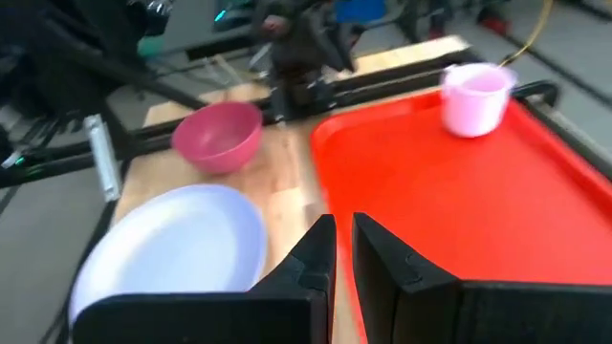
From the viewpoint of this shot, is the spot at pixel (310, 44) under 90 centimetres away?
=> yes
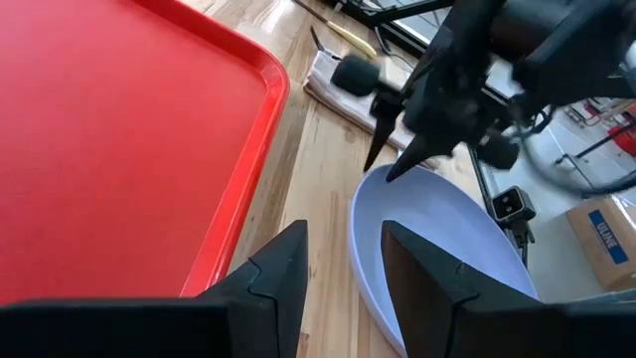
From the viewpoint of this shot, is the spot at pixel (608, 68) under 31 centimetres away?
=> yes
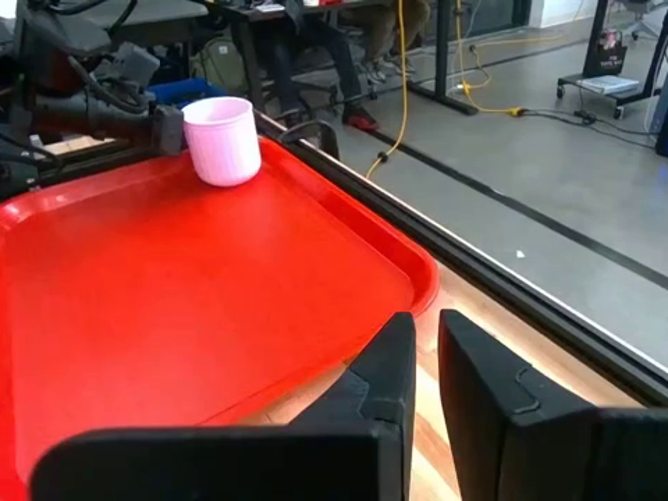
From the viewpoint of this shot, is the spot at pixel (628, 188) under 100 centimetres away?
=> no
